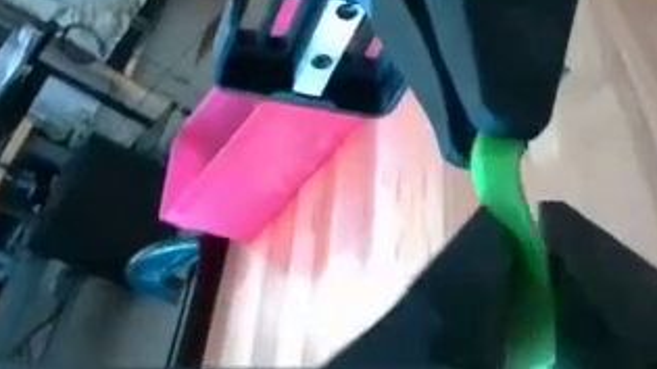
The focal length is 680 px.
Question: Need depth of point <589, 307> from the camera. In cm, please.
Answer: 7.3 cm

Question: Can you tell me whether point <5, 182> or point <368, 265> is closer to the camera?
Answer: Point <368, 265>

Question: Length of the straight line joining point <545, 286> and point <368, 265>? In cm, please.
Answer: 30.3 cm

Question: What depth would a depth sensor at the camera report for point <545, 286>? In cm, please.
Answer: 9.0 cm

